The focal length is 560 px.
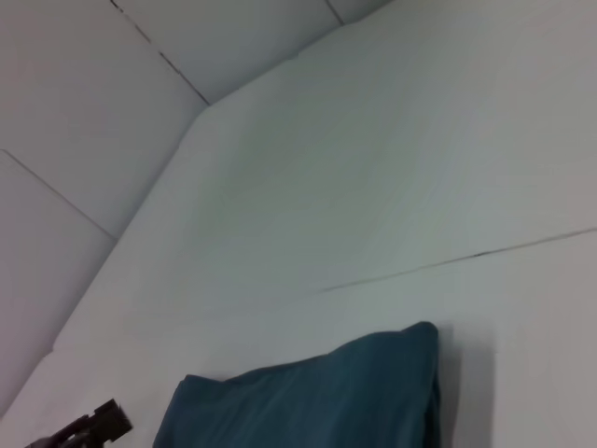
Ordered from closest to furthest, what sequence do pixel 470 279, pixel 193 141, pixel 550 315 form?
pixel 550 315 < pixel 470 279 < pixel 193 141

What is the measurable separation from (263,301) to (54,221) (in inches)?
21.51

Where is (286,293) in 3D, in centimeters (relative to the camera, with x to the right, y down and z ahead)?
(-1.6, 6.5, 54.6)

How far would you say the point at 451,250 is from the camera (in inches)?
17.25

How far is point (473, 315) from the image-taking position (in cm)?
38.3

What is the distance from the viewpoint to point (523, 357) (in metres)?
0.338

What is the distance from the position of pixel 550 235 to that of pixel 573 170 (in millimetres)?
61

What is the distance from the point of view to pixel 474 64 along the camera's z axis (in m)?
0.604

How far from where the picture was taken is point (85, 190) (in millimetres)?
1001

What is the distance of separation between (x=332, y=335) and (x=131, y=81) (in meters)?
0.830

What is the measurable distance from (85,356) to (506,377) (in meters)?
0.603

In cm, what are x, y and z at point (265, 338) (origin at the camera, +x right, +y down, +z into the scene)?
(-3.5, 10.3, 52.0)

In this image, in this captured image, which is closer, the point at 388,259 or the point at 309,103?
the point at 388,259

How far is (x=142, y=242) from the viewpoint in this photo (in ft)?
3.038

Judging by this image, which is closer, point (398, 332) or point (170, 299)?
point (398, 332)

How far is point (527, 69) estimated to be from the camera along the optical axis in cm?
53.6

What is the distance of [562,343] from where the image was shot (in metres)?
0.328

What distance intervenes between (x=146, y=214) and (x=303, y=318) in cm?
58.8

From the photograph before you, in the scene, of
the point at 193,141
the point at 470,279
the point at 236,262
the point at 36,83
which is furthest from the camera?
the point at 193,141

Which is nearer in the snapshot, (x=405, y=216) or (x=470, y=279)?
(x=470, y=279)

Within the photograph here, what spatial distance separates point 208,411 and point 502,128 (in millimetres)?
355

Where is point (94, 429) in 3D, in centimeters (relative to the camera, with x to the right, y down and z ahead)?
(-18.3, 17.8, 50.0)

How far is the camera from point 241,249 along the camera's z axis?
0.673 m
